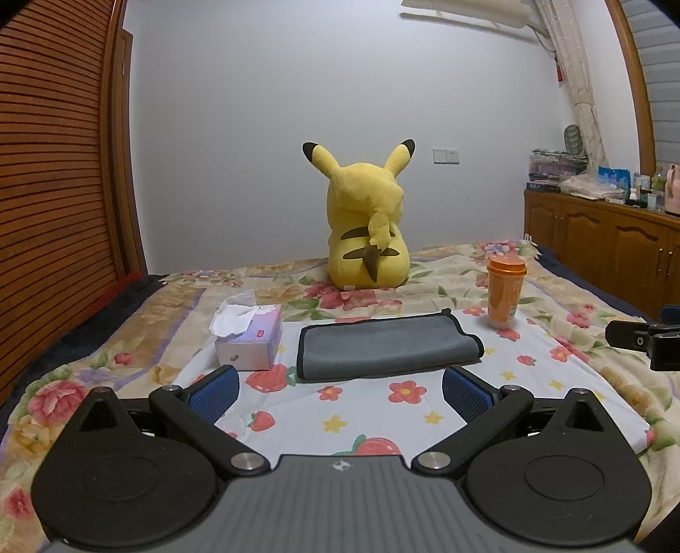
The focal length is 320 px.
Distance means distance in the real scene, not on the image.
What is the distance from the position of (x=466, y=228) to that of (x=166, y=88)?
215.5 cm

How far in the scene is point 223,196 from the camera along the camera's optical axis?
174.0 cm

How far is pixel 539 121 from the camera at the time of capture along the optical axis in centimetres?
165.7

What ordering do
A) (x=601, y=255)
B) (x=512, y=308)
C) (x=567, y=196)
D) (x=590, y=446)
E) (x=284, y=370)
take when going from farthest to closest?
(x=567, y=196), (x=601, y=255), (x=512, y=308), (x=284, y=370), (x=590, y=446)

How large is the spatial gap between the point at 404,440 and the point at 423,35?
2.18 meters

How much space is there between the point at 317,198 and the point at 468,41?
151.8cm

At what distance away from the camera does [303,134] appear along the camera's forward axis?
1660 mm

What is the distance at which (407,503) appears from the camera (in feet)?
0.15

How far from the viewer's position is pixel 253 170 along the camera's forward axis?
5.593 feet

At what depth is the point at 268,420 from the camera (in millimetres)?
382

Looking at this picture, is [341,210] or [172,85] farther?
[172,85]

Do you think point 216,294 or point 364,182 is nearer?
point 364,182

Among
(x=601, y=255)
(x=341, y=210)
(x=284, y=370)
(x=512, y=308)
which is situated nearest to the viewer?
(x=284, y=370)

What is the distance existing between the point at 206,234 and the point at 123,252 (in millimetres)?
1004

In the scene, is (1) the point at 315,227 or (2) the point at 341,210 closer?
(2) the point at 341,210

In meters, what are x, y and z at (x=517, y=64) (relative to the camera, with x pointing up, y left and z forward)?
(1.605, -1.213, 1.516)

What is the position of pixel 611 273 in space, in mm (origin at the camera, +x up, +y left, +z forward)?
(101, -1334, 1151)

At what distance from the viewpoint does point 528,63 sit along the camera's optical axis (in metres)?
1.50

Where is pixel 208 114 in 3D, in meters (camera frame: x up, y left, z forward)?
(1.075, 0.807, 1.547)

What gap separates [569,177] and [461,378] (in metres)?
2.00

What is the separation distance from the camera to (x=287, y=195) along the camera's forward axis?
5.820 ft

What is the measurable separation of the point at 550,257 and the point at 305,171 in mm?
1365

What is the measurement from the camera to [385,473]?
56mm
